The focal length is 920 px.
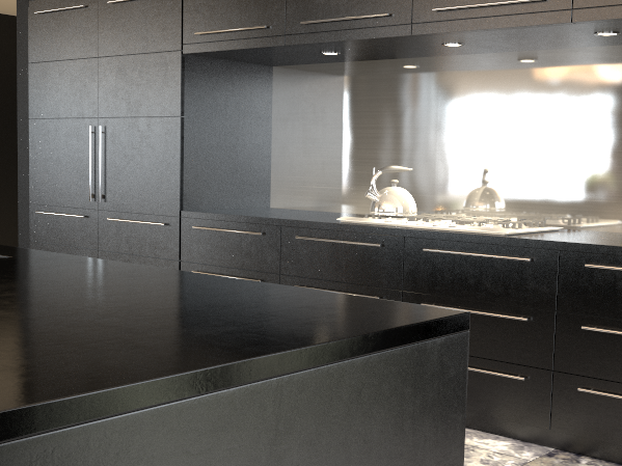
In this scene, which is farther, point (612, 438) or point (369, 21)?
point (369, 21)

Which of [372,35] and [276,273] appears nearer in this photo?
[372,35]

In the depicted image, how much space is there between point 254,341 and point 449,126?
350 cm

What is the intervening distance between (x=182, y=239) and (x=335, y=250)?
1047 millimetres

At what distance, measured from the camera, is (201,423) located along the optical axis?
3.51 ft

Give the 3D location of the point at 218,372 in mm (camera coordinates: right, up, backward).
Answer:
(-110, -165, -1086)

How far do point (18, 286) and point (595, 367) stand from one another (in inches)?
93.8

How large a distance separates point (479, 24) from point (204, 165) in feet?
6.11

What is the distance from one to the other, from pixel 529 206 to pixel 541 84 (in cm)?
56

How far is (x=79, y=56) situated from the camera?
5373 millimetres

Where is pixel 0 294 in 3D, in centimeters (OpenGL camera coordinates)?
(-54, -11, -159)

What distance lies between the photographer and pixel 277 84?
5.30 metres

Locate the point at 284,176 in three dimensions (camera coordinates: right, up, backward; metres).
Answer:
(-0.16, 0.32, -5.30)

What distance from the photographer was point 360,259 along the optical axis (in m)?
4.10

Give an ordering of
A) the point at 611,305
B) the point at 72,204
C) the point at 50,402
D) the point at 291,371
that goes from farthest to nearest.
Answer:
the point at 72,204, the point at 611,305, the point at 291,371, the point at 50,402

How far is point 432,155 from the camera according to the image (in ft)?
15.2

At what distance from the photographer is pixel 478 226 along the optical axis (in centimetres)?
386

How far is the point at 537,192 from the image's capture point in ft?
14.0

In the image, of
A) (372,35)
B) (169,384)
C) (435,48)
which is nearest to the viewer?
(169,384)

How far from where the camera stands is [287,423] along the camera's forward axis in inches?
46.7

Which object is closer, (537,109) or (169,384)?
(169,384)

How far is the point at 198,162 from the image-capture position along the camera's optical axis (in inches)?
194

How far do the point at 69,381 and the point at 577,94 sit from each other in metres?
3.55
